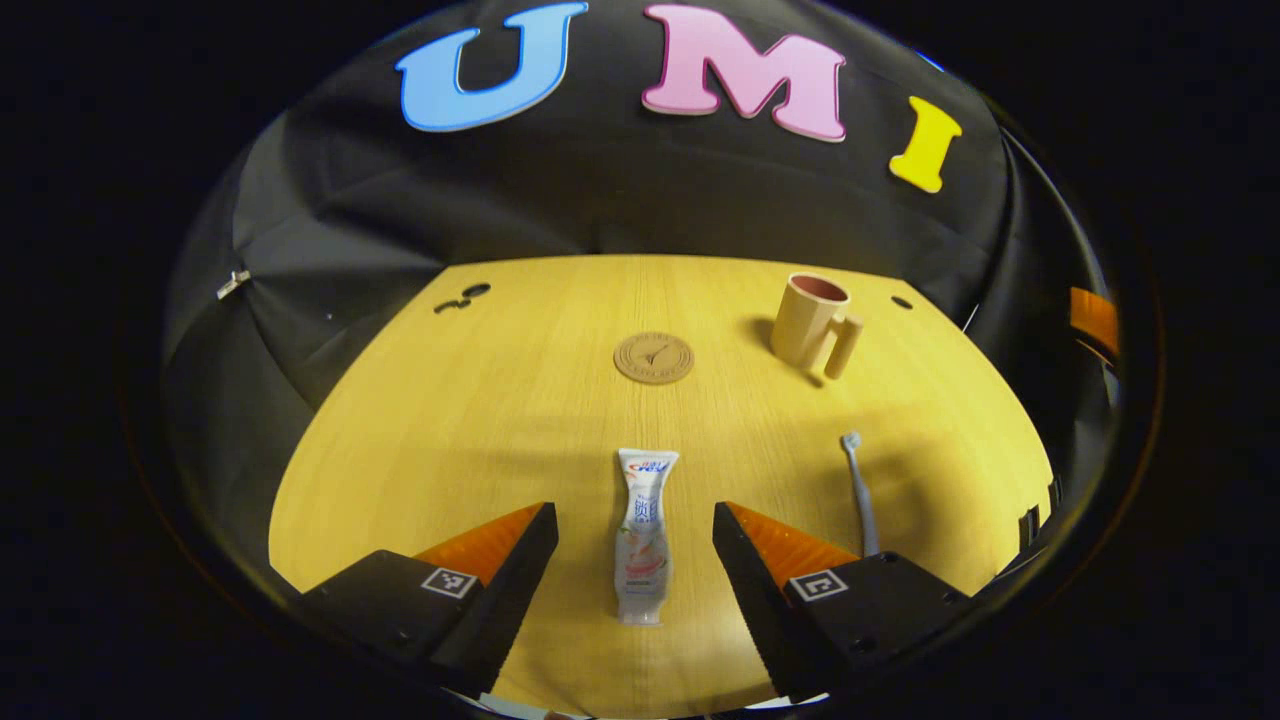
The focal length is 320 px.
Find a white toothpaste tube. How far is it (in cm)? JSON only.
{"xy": [643, 536], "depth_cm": 19.8}
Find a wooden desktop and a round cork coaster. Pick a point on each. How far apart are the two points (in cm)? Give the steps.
Wooden desktop: at (481, 421), depth ≈ 28.5 cm
Round cork coaster: at (653, 358), depth ≈ 36.4 cm
Offset in the image plane ≈ 18.7 cm
Depth offset = 36.4 − 28.5 = 7.9 cm
Distance = √(offset in the image plane² + depth offset²) = √(18.7² + 7.9²) = 20.3 cm
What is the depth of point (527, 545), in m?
0.10
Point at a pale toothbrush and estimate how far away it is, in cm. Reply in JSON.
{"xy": [859, 491], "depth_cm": 22.0}
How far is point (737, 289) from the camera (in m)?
0.51
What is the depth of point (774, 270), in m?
0.58
